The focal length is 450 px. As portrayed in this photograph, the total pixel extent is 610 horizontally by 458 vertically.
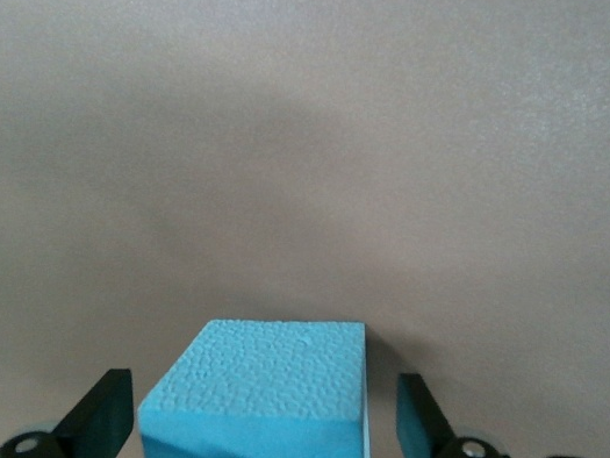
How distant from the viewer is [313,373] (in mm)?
128

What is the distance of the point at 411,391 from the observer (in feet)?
0.450

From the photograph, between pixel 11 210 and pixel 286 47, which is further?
pixel 11 210

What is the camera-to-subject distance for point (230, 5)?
0.472 ft

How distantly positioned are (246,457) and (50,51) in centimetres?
14.9

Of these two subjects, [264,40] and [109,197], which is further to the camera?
[109,197]

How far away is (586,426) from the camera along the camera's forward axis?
0.512 feet

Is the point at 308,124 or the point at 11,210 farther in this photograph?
the point at 11,210

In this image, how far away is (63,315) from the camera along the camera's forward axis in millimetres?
180

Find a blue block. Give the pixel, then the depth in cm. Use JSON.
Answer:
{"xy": [267, 372], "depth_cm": 13.0}

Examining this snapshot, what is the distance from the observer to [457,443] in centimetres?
11.0

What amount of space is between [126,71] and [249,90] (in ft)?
0.147

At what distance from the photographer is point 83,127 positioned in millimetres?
161

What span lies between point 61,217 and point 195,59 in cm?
8.0

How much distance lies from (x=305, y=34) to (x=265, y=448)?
0.120 meters

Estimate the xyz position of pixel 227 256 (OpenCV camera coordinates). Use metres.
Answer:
(-0.028, 0.010, 0.163)

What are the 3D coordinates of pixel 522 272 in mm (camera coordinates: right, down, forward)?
(71, 14, 148)

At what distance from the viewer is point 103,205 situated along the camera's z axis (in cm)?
16.6
